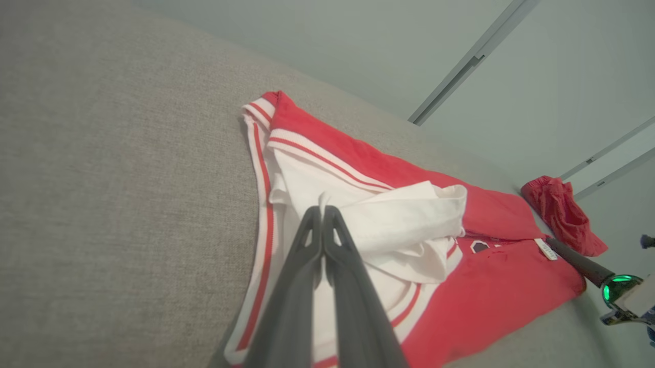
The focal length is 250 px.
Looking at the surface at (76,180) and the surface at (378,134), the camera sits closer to the surface at (76,180).
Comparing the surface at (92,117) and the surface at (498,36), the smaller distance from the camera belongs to the surface at (92,117).
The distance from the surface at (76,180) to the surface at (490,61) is 88.9cm.
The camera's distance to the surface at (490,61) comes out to 68.2cm.
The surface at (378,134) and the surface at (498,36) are 61.8cm apart.
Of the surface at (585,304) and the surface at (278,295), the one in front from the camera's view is the surface at (278,295).
